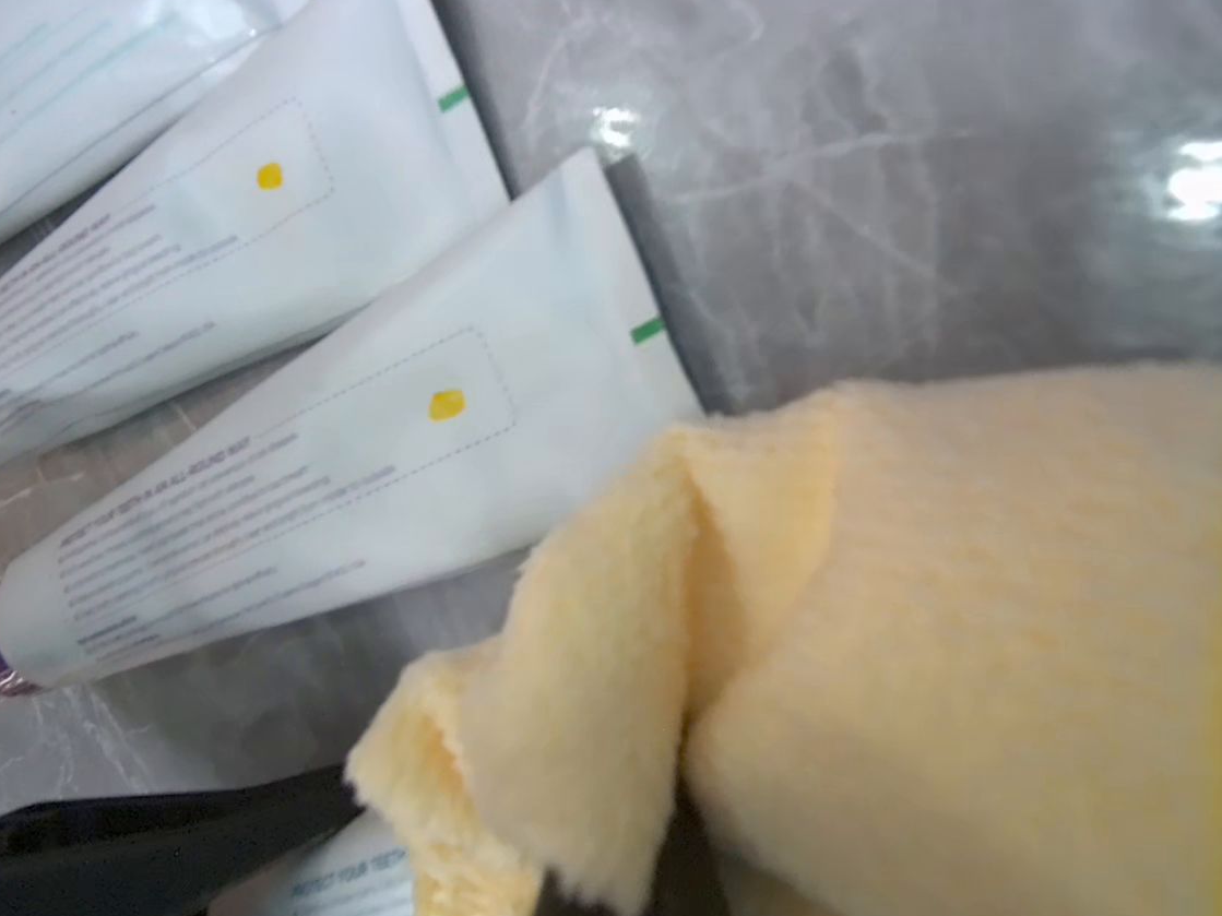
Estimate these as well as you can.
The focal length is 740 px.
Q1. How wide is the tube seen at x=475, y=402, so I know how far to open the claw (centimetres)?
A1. 4.0 cm, roughly.

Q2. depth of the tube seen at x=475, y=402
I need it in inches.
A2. Around 4.5 in.

